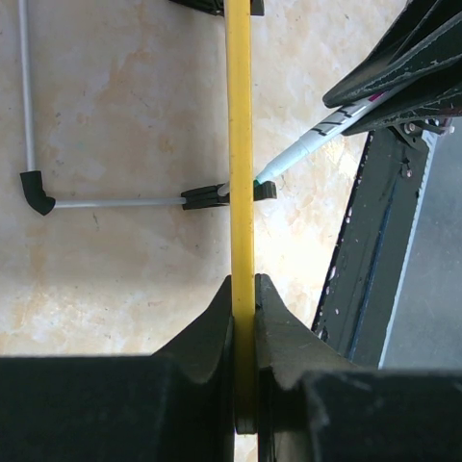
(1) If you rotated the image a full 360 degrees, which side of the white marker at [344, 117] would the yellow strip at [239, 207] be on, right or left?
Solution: left
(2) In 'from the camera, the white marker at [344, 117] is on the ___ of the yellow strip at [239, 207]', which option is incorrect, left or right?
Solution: left
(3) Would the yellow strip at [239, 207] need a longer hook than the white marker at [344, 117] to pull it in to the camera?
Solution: no
